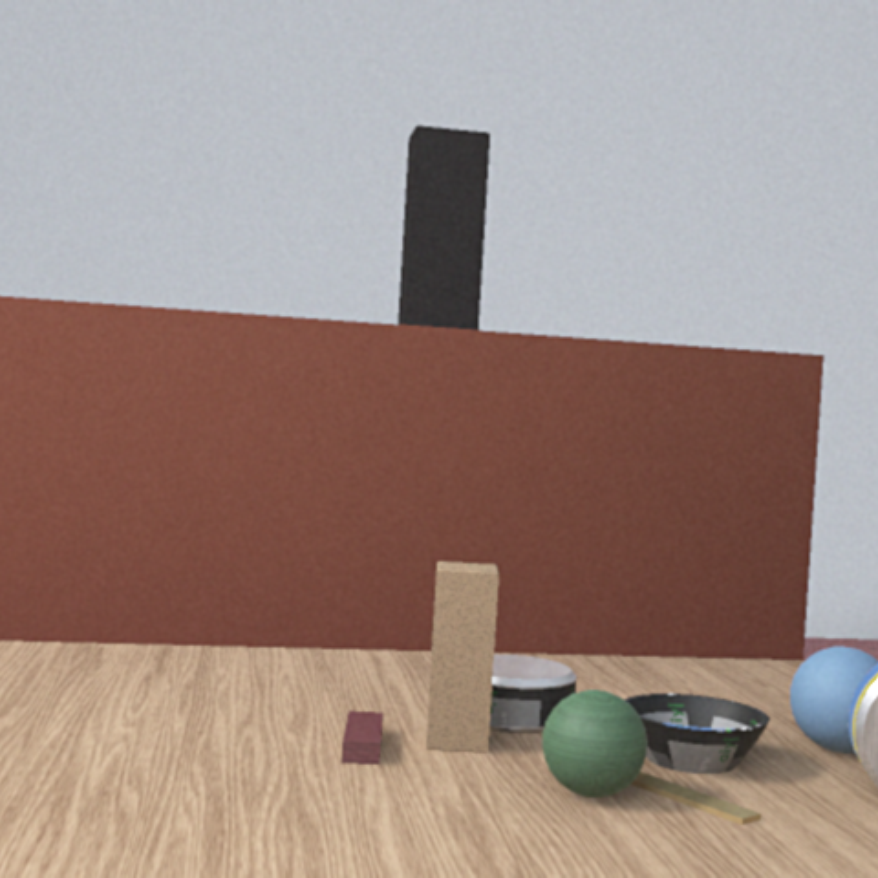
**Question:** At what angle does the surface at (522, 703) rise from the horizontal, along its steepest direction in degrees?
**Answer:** 90

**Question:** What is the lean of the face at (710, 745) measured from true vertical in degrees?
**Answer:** 29

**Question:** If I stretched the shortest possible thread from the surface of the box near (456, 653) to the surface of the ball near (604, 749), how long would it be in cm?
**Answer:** 6.1

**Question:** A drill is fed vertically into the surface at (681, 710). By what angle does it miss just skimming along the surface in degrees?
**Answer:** 29

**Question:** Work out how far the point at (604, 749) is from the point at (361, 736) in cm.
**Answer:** 15.2

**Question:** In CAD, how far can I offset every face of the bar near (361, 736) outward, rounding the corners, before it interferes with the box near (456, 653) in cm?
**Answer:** 2.7

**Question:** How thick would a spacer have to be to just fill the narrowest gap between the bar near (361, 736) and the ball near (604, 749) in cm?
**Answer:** 9.5

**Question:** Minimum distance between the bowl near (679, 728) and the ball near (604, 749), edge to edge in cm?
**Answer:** 3.2

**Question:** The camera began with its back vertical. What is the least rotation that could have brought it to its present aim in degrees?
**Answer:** 2

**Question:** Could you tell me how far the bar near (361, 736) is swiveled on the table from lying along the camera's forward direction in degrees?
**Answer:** 1

